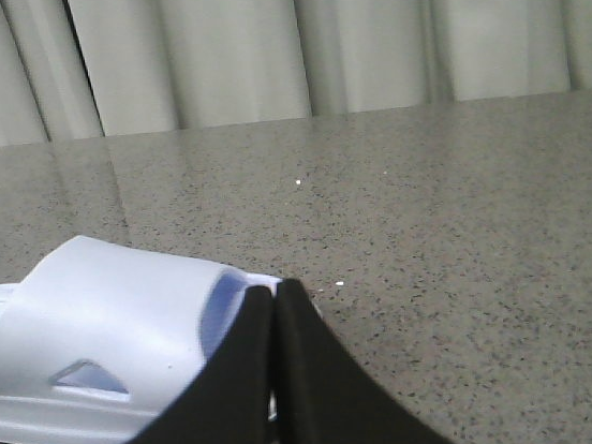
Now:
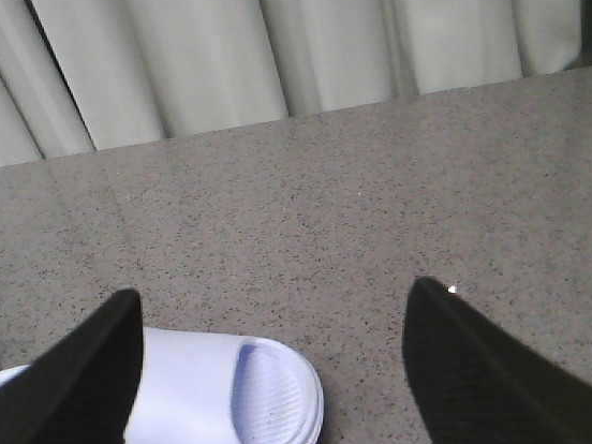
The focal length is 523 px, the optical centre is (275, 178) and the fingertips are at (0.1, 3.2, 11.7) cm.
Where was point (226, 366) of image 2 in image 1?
[202, 284]
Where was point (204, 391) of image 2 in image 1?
[171, 306]
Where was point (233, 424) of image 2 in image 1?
[199, 340]
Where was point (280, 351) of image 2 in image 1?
[272, 283]
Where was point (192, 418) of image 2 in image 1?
[147, 329]
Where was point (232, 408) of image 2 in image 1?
[202, 326]
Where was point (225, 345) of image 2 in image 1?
[205, 267]
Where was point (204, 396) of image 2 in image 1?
[170, 310]
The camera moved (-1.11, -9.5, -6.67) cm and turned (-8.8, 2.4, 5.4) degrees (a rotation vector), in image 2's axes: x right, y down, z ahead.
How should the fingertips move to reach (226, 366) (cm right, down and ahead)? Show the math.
In image 1: (202, 284)
Lens distortion: small
Without the rotation = (202, 284) rotated by (8.8, -2.4, -5.4) degrees = (188, 210)
Shift in y = 210 - 366 = -156 px
Pixels from centre = 210 - 178 = 32 px
Depth = (focal length * move down - pixels from centre * move ahead) / shift = (523 * (-9.5) - 32 * (-6.67)) / (-156) = (-4968.5 - (-213.44)) / (-156) = -4755.06 / (-156) = 30.5 cm
Right of the camera ~ -2.8 cm
Down from the camera ~ 10.8 cm
Offset = (right, down, depth) - fingertips = (-2.8, 10.8, 30.5) - (0.1, 3.2, 11.7) = (-2.9, 7.6, 18.8) cm
Is that point where the fingertips would close? no
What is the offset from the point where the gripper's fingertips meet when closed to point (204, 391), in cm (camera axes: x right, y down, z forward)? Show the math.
In image 1: (171, 306)
Lens distortion: small
Without the rotation = (171, 306) rotated by (8.8, -2.4, -5.4) degrees = (160, 234)
Shift in y = 234 - 391 = -157 px
Pixels from centre = 234 - 178 = 56 px
Depth = (focal length * move down - pixels from centre * move ahead) / shift = (523 * (-9.5) - 56 * (-6.67)) / (-157) = (-4968.5 - (-373.52)) / (-157) = -4594.98 / (-157) = 29.3 cm
Right of the camera ~ -3.9 cm
Down from the camera ~ 11.8 cm
Offset = (right, down, depth) - fingertips = (-3.9, 11.8, 29.3) - (0.1, 3.2, 11.7) = (-4.0, 8.6, 17.6) cm
Is that point where the fingertips would close? no
